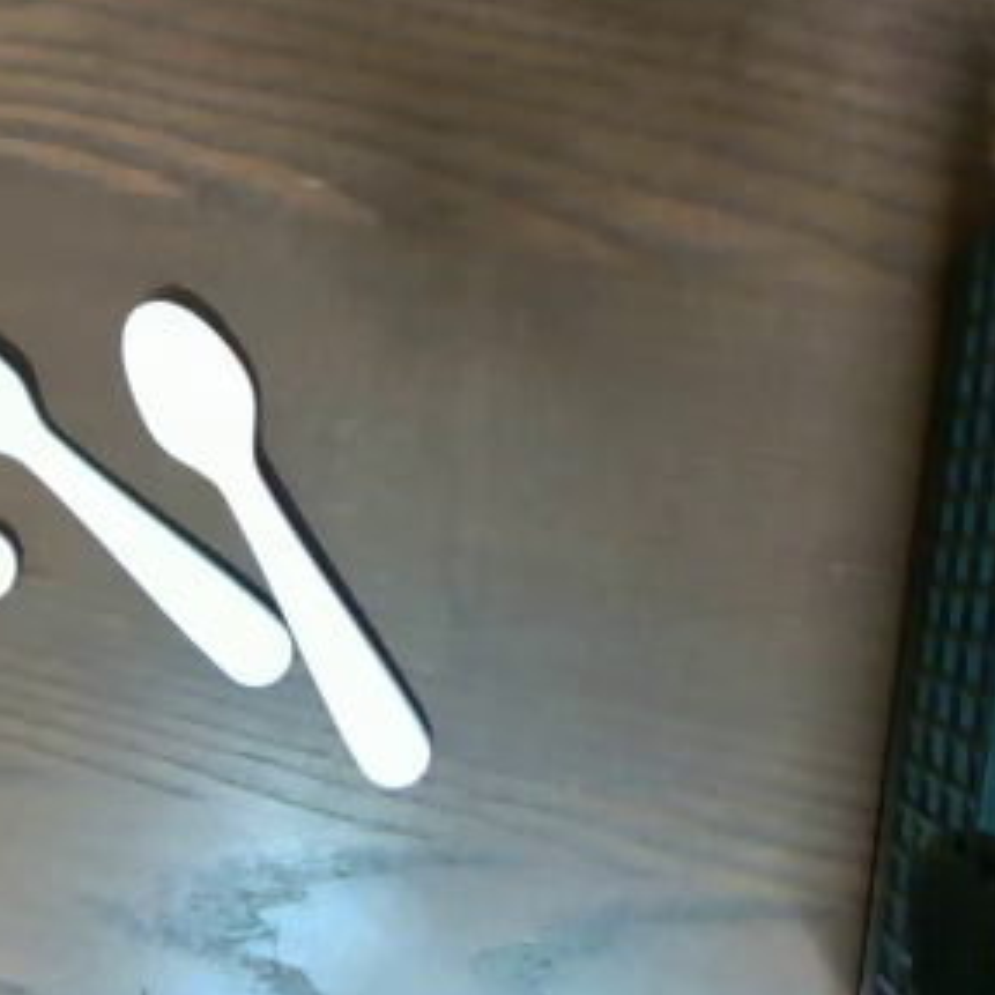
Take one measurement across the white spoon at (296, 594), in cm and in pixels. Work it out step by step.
True span: about 16.2 cm
Edges: (149, 302), (392, 785)
Apparent span = sqrt((392 - 149)^2 + (785 - 302)^2) = 541 px
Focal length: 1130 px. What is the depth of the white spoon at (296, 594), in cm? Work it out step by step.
Distance = focal length * true span / apparent span = 1130 * 16.2 / 541 = 33.8 cm
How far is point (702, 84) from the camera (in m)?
0.338
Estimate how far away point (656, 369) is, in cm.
33.7
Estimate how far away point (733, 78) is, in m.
0.337
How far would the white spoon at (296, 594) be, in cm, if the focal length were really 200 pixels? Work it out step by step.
Distance = focal length * true span / apparent span = 200 * 16.2 / 541 = 6.0 cm
